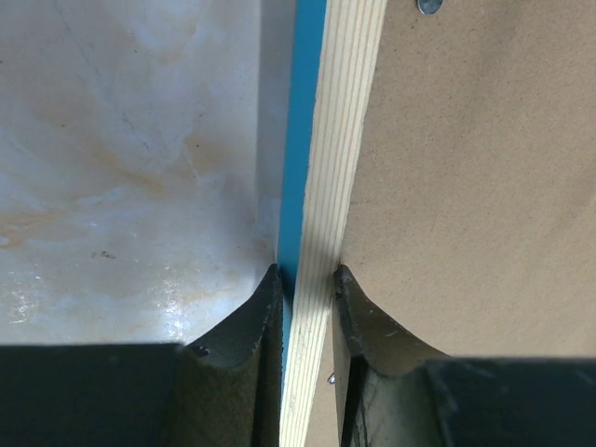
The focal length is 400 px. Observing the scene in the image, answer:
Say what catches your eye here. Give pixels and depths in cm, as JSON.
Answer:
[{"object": "wood rail", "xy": [333, 140], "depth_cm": 12.1}]

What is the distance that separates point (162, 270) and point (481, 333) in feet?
0.60

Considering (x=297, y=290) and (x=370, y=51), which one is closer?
(x=370, y=51)

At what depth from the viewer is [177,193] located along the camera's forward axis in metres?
0.12

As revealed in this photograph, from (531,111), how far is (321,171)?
0.09 metres

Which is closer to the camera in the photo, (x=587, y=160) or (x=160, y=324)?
(x=160, y=324)

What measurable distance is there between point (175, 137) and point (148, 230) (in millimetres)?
32

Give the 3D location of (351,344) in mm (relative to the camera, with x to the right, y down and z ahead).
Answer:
(11, 24, 79)

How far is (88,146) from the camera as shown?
107 millimetres

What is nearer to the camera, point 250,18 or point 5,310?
point 250,18

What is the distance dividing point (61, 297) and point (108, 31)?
8.5 centimetres

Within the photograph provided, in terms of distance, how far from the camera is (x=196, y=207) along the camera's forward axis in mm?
128

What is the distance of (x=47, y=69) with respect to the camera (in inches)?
3.72

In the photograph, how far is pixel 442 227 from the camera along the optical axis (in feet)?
0.54

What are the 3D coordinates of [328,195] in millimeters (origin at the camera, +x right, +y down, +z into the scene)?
(10, -9, 130)

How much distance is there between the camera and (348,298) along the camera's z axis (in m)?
0.11

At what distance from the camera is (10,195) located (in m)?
0.11

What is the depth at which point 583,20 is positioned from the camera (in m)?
0.13
